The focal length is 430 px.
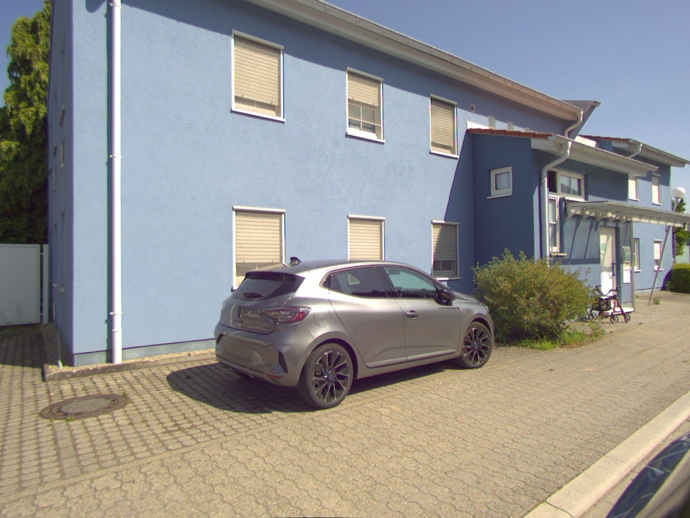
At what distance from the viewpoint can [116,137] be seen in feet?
18.4

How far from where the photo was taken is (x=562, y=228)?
1029 centimetres

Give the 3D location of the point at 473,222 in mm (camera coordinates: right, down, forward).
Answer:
(3066, -849, 10536)

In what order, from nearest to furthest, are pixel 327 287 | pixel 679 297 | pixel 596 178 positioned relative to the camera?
pixel 327 287 < pixel 596 178 < pixel 679 297

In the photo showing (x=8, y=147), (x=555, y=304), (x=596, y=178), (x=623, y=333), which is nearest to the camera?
(x=555, y=304)

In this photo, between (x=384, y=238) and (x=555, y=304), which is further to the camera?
(x=384, y=238)

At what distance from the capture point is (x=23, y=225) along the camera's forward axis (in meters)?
12.2

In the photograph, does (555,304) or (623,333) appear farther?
(623,333)

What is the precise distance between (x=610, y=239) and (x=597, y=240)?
1.21 metres

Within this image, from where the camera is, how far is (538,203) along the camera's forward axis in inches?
373

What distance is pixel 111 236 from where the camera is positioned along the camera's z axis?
5.63 m

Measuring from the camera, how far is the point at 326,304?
4263 millimetres

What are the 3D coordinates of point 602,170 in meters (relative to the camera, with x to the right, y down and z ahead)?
(6.54, -2.18, 11.39)

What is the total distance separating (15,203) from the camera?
39.7ft

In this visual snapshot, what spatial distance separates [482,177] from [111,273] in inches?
327

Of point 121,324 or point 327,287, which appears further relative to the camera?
point 121,324

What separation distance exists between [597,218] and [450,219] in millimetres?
4104

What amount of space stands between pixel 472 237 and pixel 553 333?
130 inches

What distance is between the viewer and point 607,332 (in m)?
8.65

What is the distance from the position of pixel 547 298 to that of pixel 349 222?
12.2 feet

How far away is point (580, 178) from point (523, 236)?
2.79 m

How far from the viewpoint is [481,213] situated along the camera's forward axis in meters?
10.5

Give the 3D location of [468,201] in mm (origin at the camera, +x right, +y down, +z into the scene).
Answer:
(2926, -1308, 10432)
